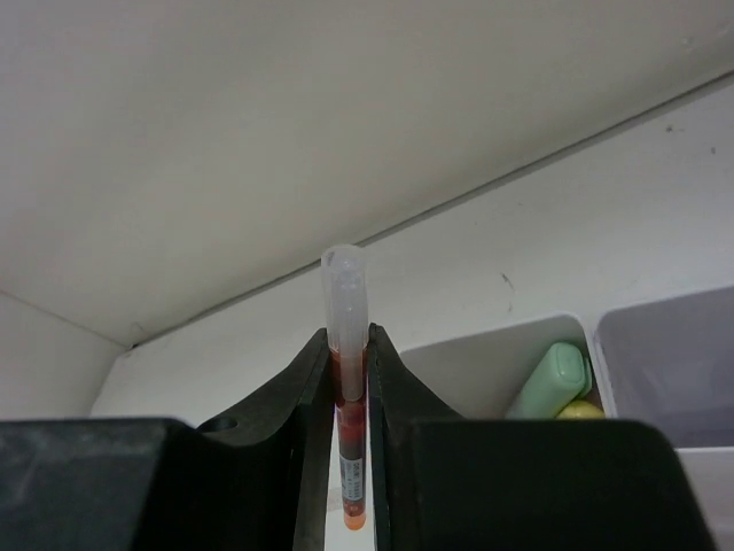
Q1. Quick one: depth of the surface at (x=421, y=17)? I need it in mm.
A1. 368 mm, roughly.

Q2. Looking from the camera, how much further away is the light green marker @ (x=554, y=379) than the surface at (x=169, y=442)? I need it in mm.
A2. Around 155 mm deeper.

Q3. Please tell me whether the white containers @ (x=492, y=356) or the surface at (x=13, y=432) is farther from the camera.
A3. The white containers @ (x=492, y=356) is deeper.

